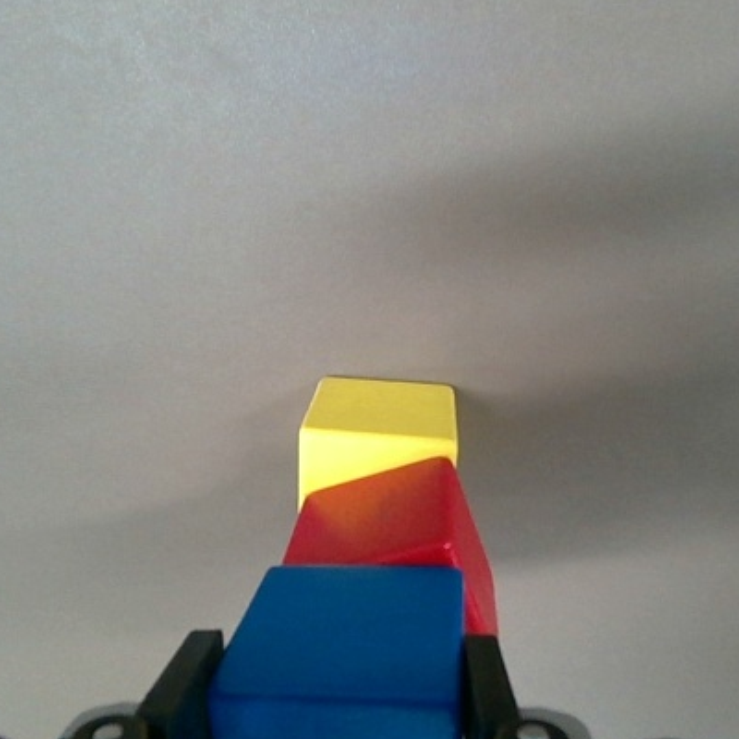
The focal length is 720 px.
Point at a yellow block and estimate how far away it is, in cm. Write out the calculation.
Position in the image: (379, 435)
Edge pixels: (300, 442), (457, 442)
Size in pixels = 457 − 300 = 157 px
True size ≈ 4.8 cm
Distance from the camera = focal length × true size ÷ size in pixels = 720 × 4.8 ÷ 157 = 22.0 cm
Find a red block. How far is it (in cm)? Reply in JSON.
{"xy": [399, 540], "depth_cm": 18.4}
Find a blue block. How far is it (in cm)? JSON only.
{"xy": [340, 678], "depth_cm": 13.9}
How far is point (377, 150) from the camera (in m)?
0.231
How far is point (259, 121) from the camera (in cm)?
22.9
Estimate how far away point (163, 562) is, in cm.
30.0
